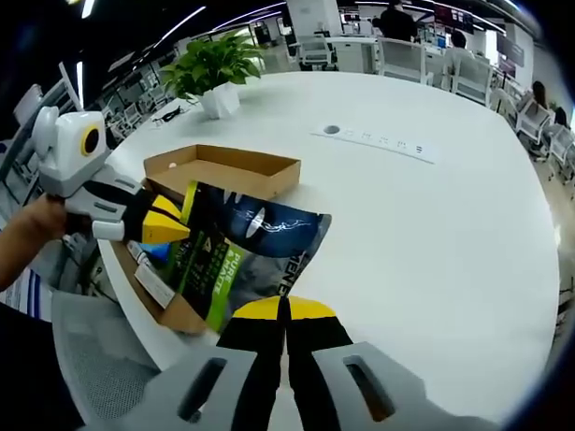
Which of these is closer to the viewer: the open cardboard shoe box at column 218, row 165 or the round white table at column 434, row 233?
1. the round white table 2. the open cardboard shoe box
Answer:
1. the round white table
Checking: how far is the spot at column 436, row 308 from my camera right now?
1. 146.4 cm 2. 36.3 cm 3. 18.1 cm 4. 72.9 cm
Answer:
3. 18.1 cm
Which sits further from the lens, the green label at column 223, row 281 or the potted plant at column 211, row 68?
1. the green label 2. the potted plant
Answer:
2. the potted plant
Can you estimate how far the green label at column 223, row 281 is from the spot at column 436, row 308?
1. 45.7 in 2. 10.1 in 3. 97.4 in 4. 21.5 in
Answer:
2. 10.1 in
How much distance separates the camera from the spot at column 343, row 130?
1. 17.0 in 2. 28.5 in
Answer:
1. 17.0 in
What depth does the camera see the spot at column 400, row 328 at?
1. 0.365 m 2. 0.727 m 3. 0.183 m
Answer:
3. 0.183 m
